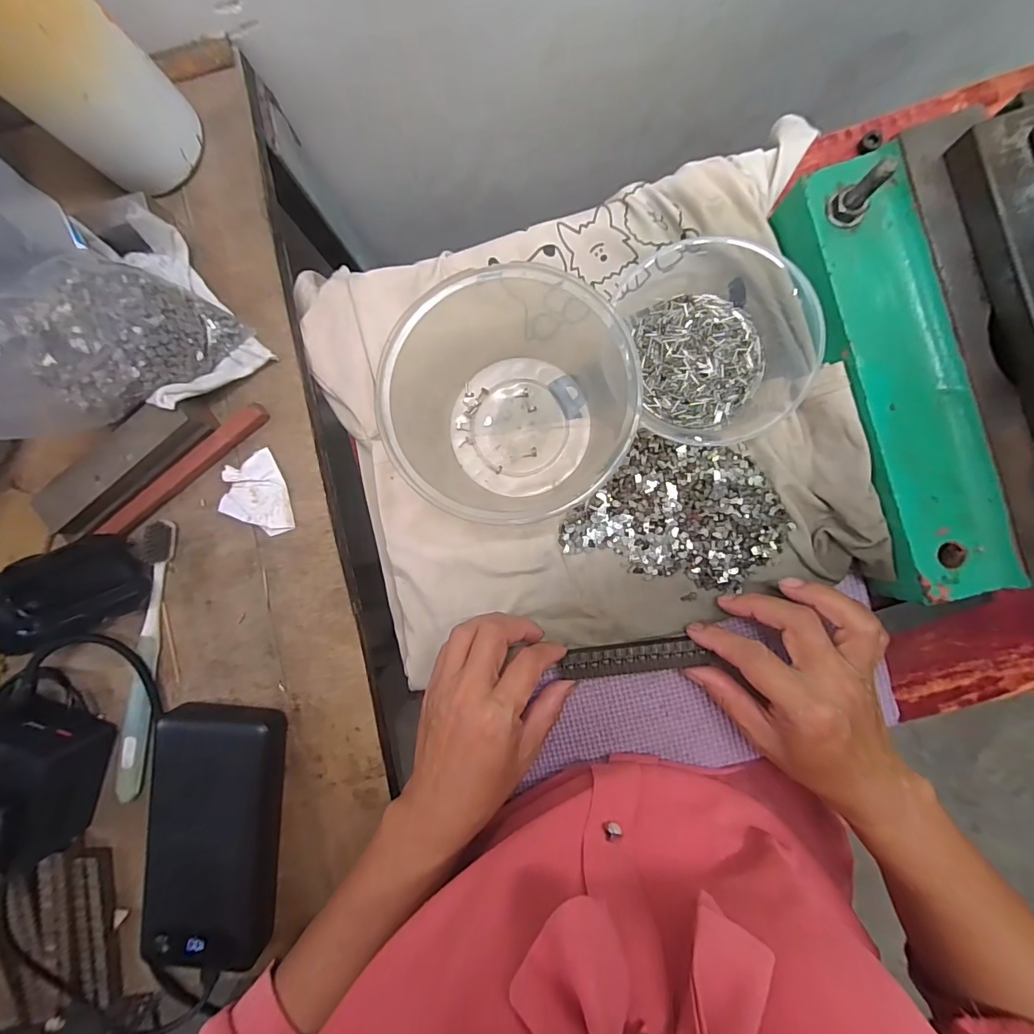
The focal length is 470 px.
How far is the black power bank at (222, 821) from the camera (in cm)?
30.0
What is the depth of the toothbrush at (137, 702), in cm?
30.7
